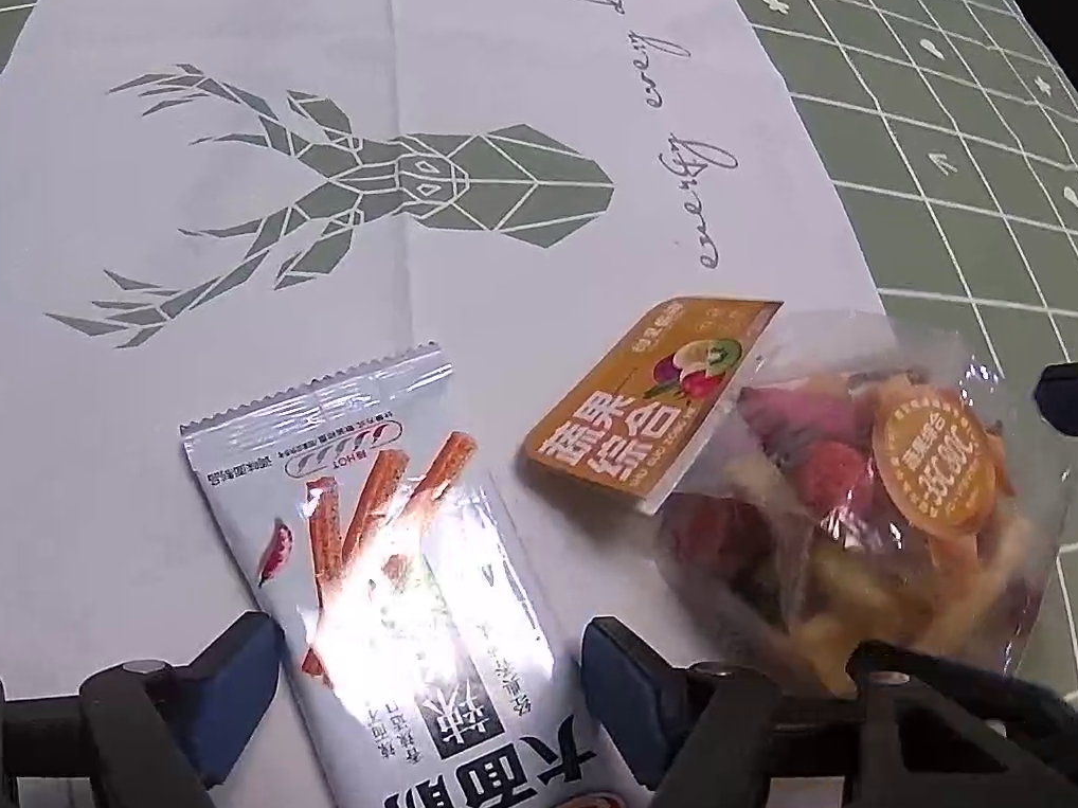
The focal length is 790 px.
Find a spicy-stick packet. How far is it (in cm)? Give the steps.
Position in the image: (420, 621)
Edges: (303, 674), (524, 579)
Apparent size = √((524 − 303)² + (674 − 579)²) = 241 px
Physical size ≈ 4.9 cm
Depth = focal length × physical size / apparent size = 790 × 4.9 / 241 = 16.1 cm
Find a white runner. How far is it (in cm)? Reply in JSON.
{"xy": [324, 6], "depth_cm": 25.2}
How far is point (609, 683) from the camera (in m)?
0.139
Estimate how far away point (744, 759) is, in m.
0.076
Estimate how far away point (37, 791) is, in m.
0.141
